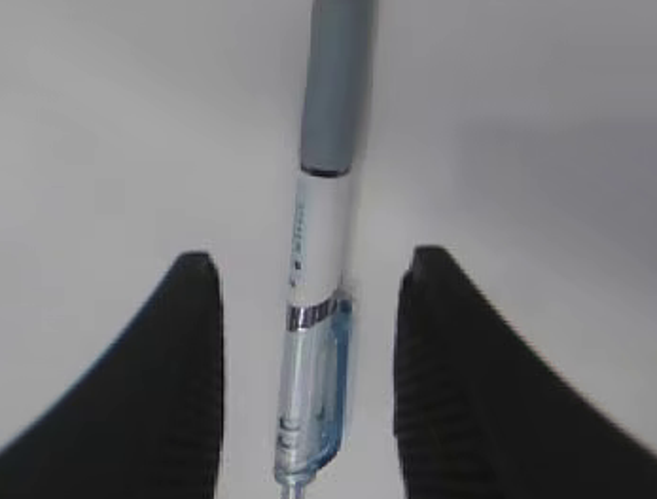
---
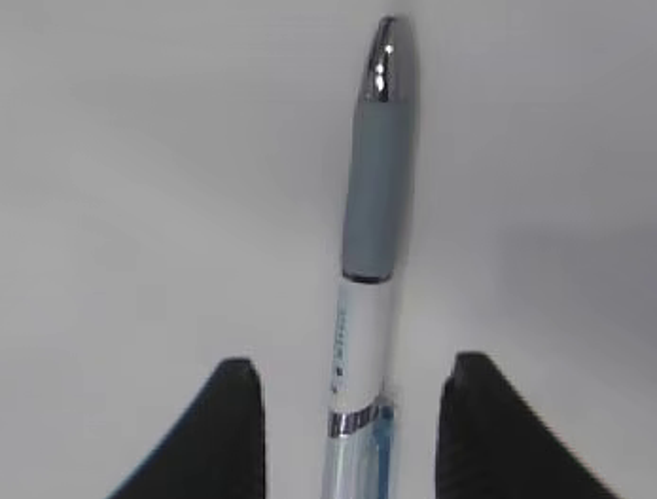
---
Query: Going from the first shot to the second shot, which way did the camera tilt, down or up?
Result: up
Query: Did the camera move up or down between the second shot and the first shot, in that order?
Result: down
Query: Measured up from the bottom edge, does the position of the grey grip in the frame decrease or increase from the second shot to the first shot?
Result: increase
